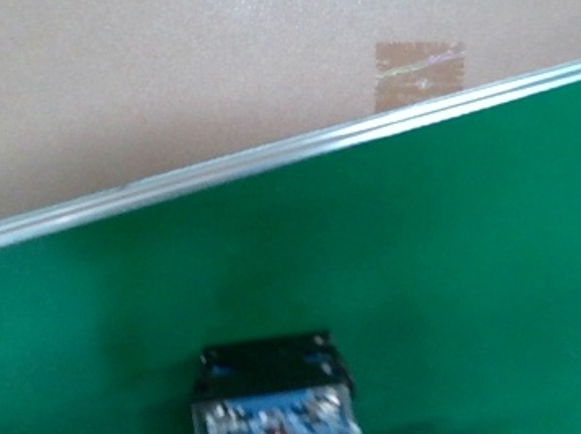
So how far away from us is the point at <269, 285> in this picture, in mm? Roughly is fine. Reply in plain English.

The point at <269, 285> lies at roughly 148mm from the camera.

Which is farther out, the point at <459, 109> or the point at <293, 0>? Reply in plain English.

Checking the point at <459, 109> against the point at <293, 0>, the farther from the camera turns out to be the point at <293, 0>.

How far off is the point at <80, 124> from whoever took this picture, in mm? Roughly is fine. Reply in plain English.

The distance from the camera to the point at <80, 124> comes out to 206mm.

Give me the range from the camera to the point at <113, 43>. Measure in mm. Roughly is fine. Reply in plain English.

The camera is separated from the point at <113, 43> by 201mm.

Which of these is closer to the viewer: the point at <231, 95> or the point at <404, 335>? Reply in plain English.

Out of the point at <231, 95> and the point at <404, 335>, closest to the camera is the point at <404, 335>.

